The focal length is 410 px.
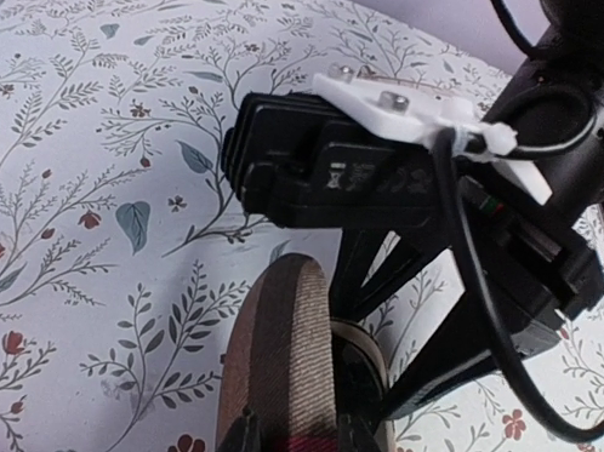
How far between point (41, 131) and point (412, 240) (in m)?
0.236

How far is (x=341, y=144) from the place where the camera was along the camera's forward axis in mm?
83

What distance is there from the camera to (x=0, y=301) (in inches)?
6.30

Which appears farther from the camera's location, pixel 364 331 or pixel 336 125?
pixel 364 331

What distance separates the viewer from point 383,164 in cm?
9.0

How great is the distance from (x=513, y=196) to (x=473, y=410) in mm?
128

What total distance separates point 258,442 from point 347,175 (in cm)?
6.5

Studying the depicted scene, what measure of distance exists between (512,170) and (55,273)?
0.654 feet

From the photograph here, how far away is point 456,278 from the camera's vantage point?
24.3cm

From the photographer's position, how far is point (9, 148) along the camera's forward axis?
0.214 m

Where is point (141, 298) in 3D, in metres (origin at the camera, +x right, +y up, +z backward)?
(-0.076, -0.035, -0.184)

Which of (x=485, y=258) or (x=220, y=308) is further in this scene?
(x=220, y=308)

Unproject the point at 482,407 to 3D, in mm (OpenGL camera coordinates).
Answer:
(96, -97, -192)

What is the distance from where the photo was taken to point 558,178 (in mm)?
123

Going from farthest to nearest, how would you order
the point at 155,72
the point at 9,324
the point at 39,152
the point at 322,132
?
1. the point at 155,72
2. the point at 39,152
3. the point at 9,324
4. the point at 322,132

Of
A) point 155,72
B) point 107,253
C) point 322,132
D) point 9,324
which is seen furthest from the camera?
point 155,72

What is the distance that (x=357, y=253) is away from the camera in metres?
0.174

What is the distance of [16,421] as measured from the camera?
0.432ft

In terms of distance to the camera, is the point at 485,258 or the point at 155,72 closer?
the point at 485,258

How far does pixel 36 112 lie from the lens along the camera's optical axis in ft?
0.781

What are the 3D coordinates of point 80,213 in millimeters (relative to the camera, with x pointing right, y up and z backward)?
(-120, 7, -202)

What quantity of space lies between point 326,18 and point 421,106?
409 millimetres

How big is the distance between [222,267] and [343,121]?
13.7 cm
